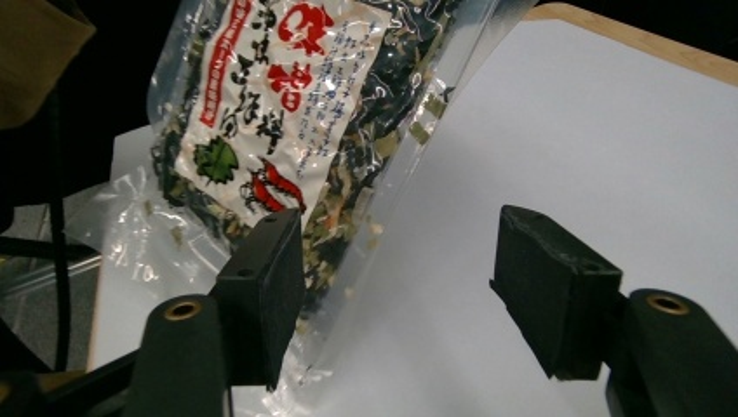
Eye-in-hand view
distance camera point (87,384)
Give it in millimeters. approximately 63 mm
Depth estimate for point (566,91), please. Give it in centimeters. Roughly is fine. approximately 33 cm
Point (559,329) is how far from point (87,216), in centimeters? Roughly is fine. approximately 36 cm
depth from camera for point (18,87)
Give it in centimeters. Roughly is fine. approximately 26 cm
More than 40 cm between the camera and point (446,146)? no
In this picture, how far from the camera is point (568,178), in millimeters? approximately 261 mm
